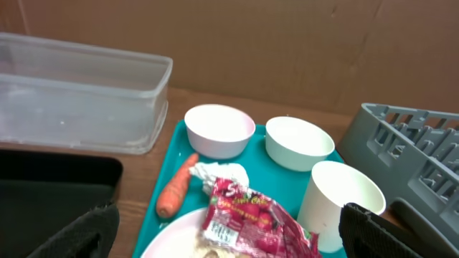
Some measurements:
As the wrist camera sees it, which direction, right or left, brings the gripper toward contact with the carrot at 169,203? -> left
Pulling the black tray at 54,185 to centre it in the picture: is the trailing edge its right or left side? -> left
